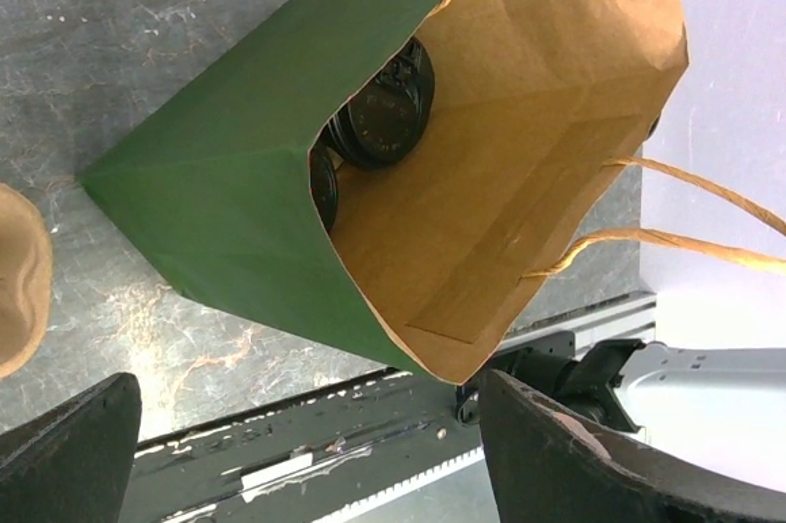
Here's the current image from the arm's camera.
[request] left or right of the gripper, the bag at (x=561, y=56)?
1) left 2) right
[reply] 2) right
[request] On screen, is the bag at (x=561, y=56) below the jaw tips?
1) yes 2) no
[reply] 2) no
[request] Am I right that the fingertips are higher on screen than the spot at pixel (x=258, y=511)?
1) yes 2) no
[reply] 1) yes
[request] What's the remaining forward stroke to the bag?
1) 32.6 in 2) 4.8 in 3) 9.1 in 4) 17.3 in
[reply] 3) 9.1 in
